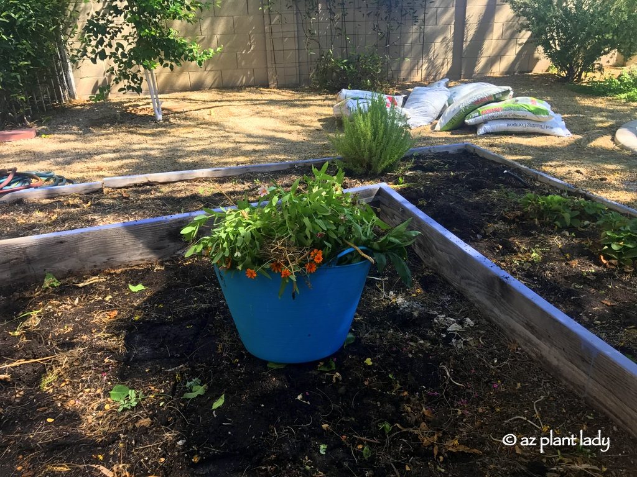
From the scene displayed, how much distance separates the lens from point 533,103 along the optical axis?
205 inches

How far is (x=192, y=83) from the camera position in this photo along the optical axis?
8.34 m

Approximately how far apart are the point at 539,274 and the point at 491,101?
376 cm

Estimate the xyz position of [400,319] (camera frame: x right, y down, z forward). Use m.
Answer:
(0.37, 0.36, 2.12)

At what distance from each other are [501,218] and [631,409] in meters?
1.60

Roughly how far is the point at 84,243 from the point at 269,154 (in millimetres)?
2566

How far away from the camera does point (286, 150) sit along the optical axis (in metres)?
4.86

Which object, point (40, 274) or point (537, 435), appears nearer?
point (537, 435)

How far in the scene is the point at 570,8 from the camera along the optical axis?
7.55m

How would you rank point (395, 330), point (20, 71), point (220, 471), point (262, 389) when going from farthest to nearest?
1. point (20, 71)
2. point (395, 330)
3. point (262, 389)
4. point (220, 471)

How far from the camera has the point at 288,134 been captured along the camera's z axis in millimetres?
5637

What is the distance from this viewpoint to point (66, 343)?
1.98 meters

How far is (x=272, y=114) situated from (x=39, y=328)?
510 centimetres

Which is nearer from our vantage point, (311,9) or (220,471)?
(220,471)

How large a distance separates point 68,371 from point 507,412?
1623mm

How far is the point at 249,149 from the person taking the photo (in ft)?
16.2

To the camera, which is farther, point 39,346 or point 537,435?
point 39,346

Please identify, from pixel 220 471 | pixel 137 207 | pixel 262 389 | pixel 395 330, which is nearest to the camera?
pixel 220 471

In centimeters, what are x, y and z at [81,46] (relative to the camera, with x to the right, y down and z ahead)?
(-329, -267, 655)

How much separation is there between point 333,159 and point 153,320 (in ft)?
7.29

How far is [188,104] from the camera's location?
7289mm

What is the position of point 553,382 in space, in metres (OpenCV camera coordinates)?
(0.84, 0.52, 1.70)

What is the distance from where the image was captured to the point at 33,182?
3574 millimetres
